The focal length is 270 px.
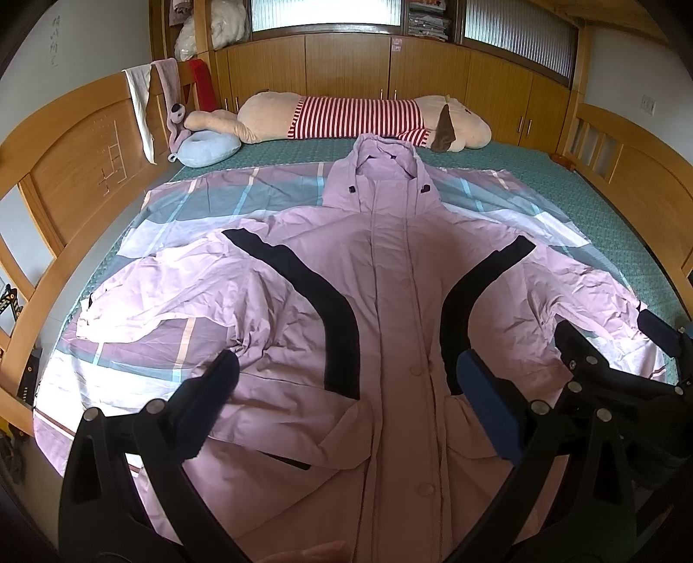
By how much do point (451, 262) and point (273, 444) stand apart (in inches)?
15.32

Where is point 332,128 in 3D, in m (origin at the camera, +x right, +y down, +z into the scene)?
(-0.053, -0.568, 0.914)

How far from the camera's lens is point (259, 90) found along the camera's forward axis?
38.85 inches

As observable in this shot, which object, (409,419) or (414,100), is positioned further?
(414,100)

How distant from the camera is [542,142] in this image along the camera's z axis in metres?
1.07

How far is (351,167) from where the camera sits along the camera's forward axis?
55.6cm

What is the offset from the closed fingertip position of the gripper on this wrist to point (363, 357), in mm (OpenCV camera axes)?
(21, 66, 188)

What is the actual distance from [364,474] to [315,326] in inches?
7.82

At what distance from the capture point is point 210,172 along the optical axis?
0.76 meters

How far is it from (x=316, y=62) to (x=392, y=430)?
131.1cm

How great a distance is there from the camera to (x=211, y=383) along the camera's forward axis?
8.5cm

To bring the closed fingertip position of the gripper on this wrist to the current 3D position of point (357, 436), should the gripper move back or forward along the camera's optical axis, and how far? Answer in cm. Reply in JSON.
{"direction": "forward", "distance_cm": 10.9}

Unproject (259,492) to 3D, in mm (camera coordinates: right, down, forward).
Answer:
(-84, 209, 183)

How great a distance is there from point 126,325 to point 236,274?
0.767 ft

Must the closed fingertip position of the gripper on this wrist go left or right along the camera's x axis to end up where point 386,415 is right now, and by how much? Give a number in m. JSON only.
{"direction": "right", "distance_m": 0.044}

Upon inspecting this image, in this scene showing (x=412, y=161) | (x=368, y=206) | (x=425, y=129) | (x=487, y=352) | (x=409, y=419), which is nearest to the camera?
(x=409, y=419)

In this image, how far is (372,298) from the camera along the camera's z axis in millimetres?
391

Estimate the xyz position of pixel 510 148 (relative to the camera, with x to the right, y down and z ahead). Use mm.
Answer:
(817, -639, 1036)

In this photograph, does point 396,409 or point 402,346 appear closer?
point 396,409

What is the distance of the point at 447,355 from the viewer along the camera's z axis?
1.041 feet

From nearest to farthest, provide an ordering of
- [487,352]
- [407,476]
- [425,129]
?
[407,476]
[487,352]
[425,129]

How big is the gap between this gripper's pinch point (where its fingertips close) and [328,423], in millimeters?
165

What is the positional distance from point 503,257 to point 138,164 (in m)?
1.04

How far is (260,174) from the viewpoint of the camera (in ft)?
2.38

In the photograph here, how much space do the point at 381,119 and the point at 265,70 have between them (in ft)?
2.00

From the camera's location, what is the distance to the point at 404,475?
0.21 metres

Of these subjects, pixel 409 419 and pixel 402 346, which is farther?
pixel 402 346
